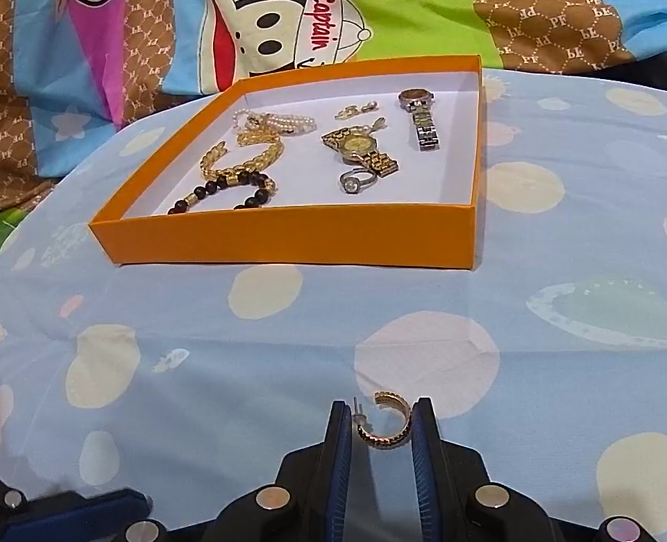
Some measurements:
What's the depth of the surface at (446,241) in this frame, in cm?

From the viewpoint of this photo, the surface at (446,241) is 16.1 cm away.

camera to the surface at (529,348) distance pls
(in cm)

The range from the camera to the surface at (529,348) is 13.6 cm.

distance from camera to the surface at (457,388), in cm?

The estimated depth of the surface at (457,388) from the camera is 13.3 cm.

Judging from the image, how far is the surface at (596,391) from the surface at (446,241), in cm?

As the crow flies, the surface at (596,391) to the surface at (446,241) is 7.9 cm.

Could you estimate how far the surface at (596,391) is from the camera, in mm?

The distance between the lens and the surface at (596,391) is 117 mm.

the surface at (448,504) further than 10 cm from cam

nope

